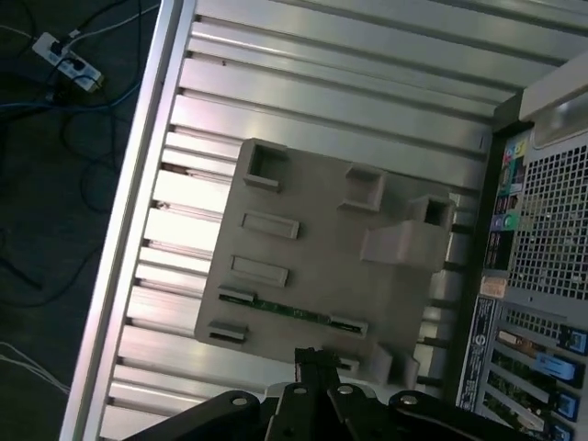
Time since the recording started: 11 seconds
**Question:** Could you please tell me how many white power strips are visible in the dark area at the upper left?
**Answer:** There is one white power strip.

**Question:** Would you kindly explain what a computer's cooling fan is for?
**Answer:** It moves air through the computer to keep its parts from overheating.

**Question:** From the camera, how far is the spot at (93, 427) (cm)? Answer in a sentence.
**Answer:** That's 35.4 cm.

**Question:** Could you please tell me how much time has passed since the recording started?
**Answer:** 11 seconds

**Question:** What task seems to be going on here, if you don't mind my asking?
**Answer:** Handling computer parts with a gripper

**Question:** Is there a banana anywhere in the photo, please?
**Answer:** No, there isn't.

